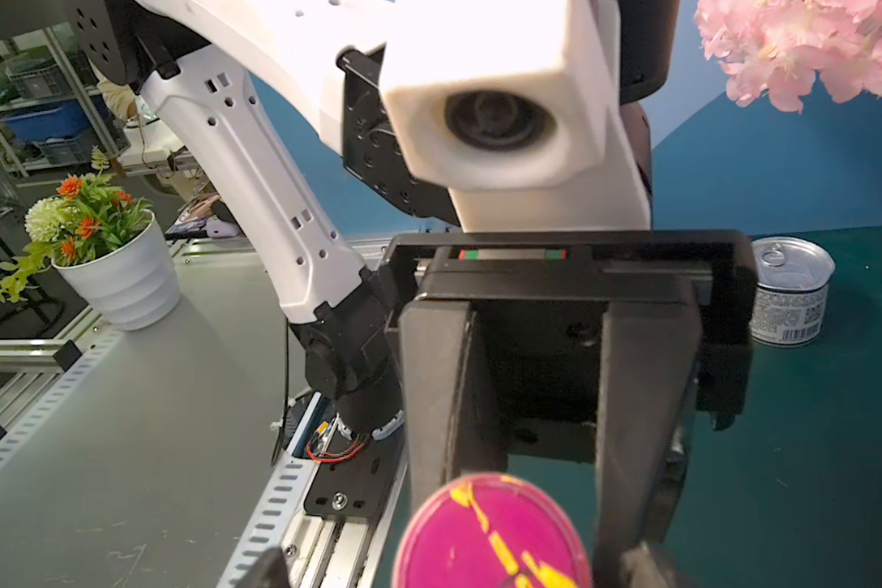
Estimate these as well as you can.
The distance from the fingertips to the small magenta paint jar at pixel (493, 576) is 1.0 cm.
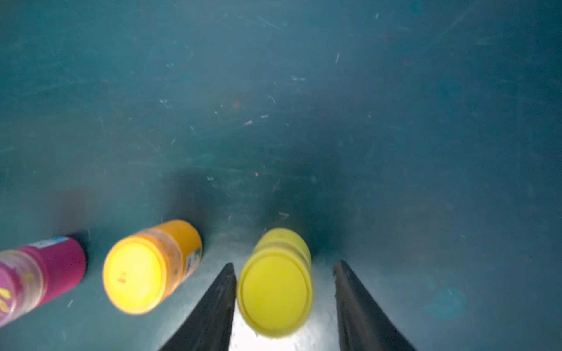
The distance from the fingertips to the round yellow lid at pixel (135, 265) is 6.8 cm.
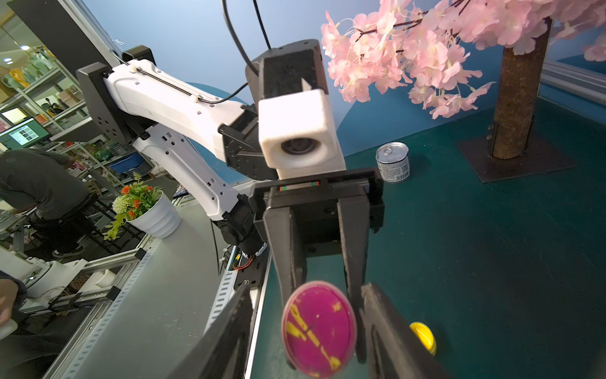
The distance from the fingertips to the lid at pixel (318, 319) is 1.0 cm.
